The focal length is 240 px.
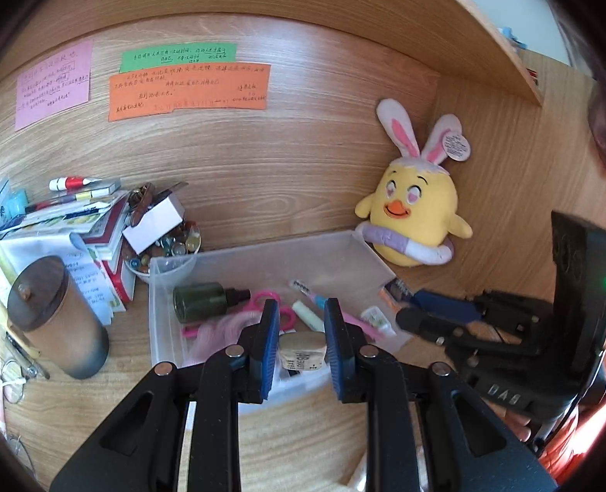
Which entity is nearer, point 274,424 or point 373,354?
point 373,354

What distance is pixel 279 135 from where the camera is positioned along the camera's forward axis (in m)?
0.305

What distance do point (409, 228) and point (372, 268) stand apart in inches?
3.69

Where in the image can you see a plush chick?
(414,213)

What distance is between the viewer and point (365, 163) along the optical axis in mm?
391

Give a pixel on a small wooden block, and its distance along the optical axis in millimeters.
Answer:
(303, 350), 114 millimeters

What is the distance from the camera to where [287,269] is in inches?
12.10

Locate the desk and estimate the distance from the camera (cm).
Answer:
(295, 433), 17.1 cm

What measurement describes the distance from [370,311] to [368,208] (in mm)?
214

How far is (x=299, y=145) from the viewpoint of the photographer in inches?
12.85

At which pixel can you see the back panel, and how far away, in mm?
(303, 159), 342 mm

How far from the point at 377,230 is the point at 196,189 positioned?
26.8 cm

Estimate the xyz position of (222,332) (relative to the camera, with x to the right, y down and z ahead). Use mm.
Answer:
(-73, 79, 196)

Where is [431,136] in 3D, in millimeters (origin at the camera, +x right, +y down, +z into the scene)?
(222, -190, 336)

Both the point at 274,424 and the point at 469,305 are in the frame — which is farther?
the point at 274,424

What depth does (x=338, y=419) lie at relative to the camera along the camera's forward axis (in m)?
0.187

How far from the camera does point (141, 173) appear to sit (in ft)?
0.824

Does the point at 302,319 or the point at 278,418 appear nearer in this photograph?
the point at 278,418

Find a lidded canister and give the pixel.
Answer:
(57, 317)

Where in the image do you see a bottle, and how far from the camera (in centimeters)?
(204, 302), 22.9 centimeters

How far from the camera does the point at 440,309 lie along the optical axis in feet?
0.518

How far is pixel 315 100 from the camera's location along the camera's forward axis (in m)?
0.289

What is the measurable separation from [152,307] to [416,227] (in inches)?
13.39
